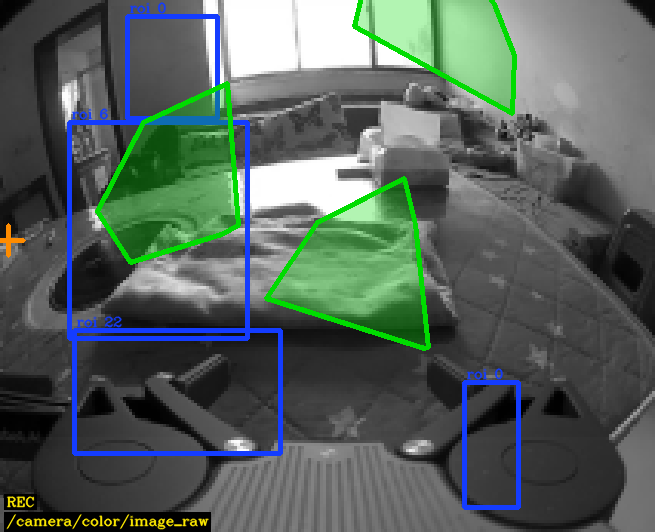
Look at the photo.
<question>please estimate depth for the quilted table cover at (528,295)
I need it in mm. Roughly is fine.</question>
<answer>Roughly 235 mm.</answer>
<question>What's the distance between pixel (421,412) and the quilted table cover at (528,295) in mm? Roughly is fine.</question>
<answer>It comes to 163 mm.</answer>
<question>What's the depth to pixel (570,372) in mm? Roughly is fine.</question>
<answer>That's 163 mm.</answer>
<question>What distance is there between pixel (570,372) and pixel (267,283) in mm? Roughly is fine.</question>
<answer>Around 247 mm, point to point.</answer>
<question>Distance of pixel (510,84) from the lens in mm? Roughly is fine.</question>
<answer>Somewhere near 1517 mm.</answer>
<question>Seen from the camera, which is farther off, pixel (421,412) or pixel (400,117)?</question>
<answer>Pixel (400,117) sits farther back.</answer>
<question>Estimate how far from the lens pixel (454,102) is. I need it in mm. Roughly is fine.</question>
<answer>That's 1973 mm.</answer>
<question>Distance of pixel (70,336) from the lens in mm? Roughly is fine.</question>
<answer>It's about 227 mm away.</answer>
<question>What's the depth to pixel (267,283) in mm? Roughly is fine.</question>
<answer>Maybe 237 mm.</answer>
